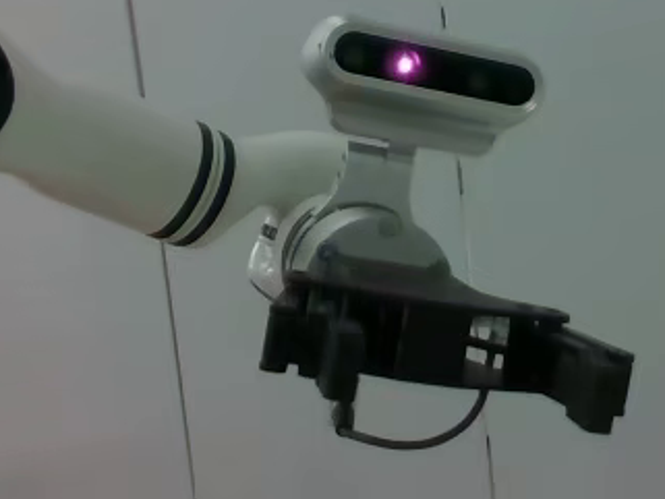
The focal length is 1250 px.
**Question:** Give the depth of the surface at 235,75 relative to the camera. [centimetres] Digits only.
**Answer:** 151.7

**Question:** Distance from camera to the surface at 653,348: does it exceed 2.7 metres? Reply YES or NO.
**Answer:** NO

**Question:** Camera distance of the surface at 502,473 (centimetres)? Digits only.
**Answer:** 154.1

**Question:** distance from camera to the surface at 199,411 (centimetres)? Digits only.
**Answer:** 159.8

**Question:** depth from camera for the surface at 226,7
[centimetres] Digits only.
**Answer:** 150.5

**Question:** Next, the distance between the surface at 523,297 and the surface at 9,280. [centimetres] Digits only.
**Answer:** 63.3

